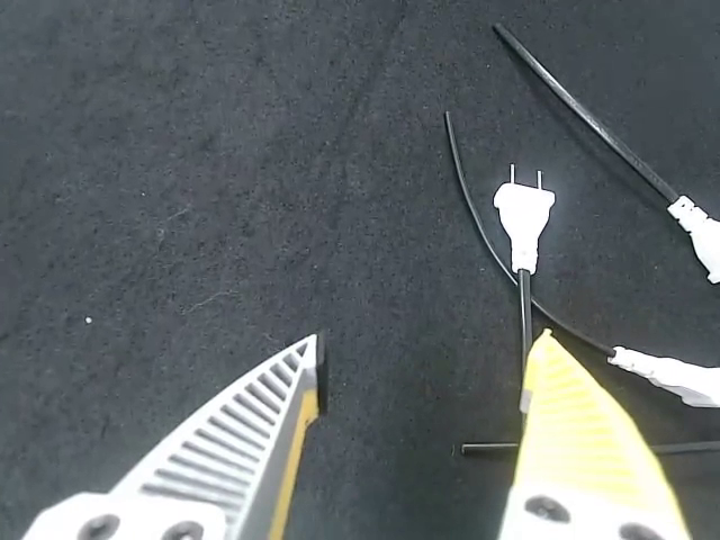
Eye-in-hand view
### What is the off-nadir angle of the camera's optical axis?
about 22°

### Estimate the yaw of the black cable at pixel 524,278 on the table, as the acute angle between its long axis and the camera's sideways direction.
about 89°

